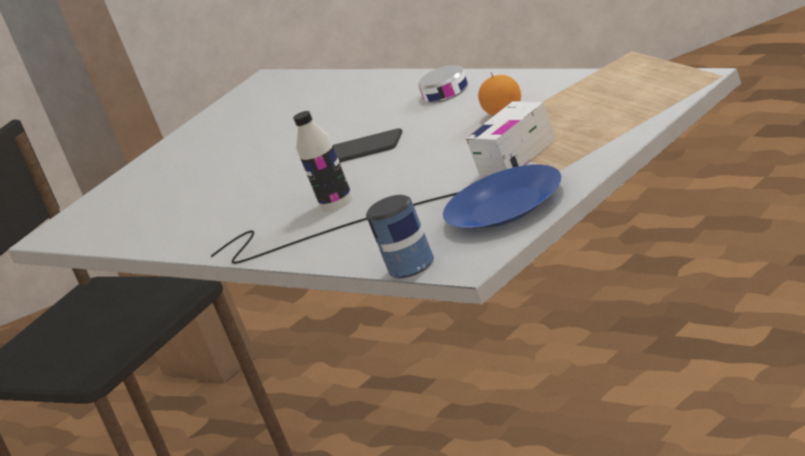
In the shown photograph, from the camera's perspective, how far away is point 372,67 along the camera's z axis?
673.0 cm

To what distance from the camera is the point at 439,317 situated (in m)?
5.935

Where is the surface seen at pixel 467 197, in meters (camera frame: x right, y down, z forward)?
(0.103, -0.049, 4.159)

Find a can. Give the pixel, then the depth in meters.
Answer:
(400, 236), 3.971 meters

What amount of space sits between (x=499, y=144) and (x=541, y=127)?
3.93 inches

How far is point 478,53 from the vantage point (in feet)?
22.171

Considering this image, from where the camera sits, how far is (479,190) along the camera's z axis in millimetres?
4169

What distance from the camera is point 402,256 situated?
156.85 inches

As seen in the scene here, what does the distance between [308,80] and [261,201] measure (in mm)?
534

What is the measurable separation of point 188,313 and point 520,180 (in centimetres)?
130.7

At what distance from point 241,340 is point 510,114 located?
1323 millimetres

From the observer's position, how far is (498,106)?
174.06 inches

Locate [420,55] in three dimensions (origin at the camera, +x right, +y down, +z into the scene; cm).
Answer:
(4.5, -44.3, 673.7)

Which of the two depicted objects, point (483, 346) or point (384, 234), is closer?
point (384, 234)

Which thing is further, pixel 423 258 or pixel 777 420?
pixel 777 420

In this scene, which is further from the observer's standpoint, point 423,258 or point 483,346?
point 483,346

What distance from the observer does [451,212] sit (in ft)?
13.520

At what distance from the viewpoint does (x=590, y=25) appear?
6.774 metres

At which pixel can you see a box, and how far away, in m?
(511, 138), 4.208 m
